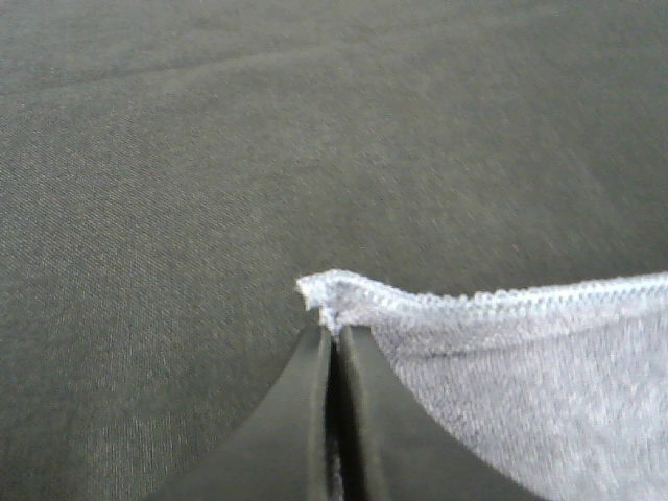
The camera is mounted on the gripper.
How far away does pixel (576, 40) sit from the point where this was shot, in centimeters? 41.7
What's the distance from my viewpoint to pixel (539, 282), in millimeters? 267
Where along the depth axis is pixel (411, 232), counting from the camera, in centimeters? 29.3
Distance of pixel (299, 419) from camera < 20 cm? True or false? True.
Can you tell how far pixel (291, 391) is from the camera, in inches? 3.4
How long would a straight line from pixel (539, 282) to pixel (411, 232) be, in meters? 0.071
